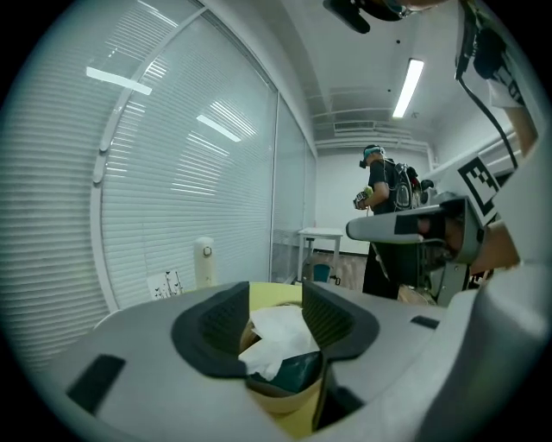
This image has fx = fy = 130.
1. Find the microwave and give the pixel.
I can't see the microwave here.
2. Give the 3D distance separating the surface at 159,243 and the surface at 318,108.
about 10.0 feet
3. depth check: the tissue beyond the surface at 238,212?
no
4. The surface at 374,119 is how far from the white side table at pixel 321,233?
about 8.4 feet
